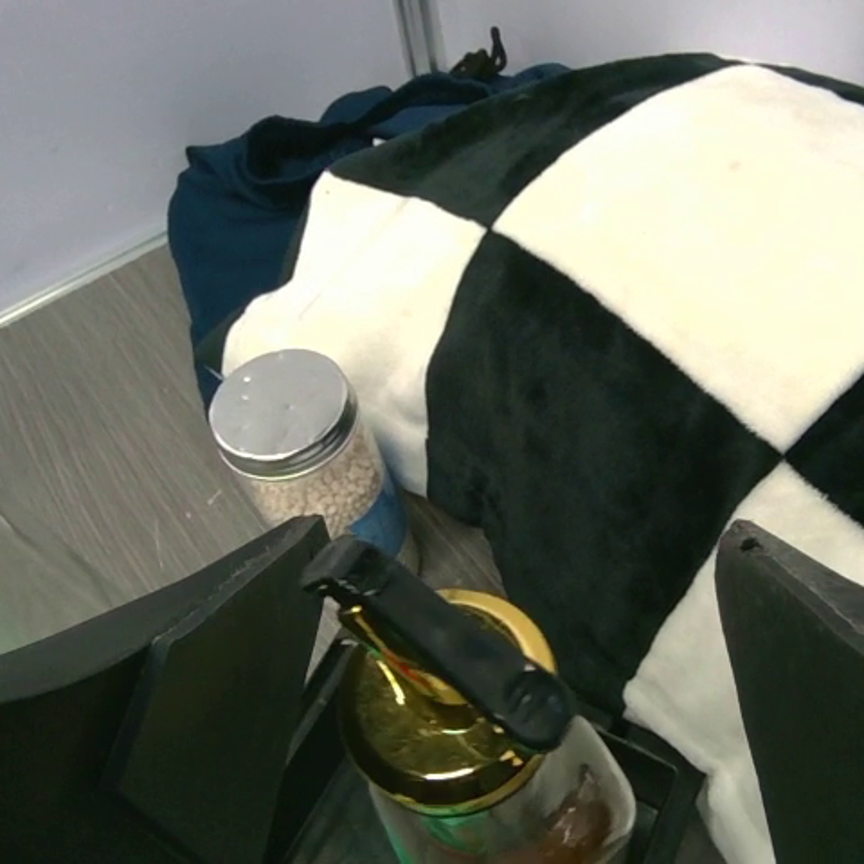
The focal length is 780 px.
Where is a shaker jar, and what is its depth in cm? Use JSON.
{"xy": [294, 436], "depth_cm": 29.9}
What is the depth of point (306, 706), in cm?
34.7
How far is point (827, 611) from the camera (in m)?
0.097
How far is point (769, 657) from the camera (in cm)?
11.8
